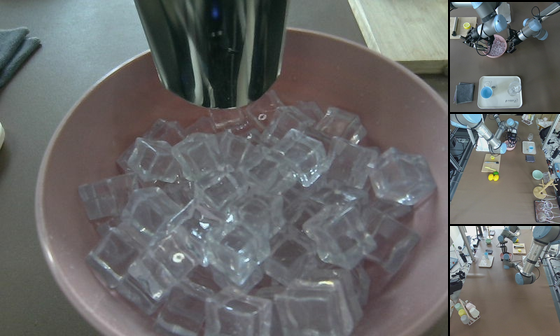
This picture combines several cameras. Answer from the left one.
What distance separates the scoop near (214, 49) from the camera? 5.0 inches
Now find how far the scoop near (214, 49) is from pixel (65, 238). 4.5 inches
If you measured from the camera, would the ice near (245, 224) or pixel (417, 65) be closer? the ice near (245, 224)
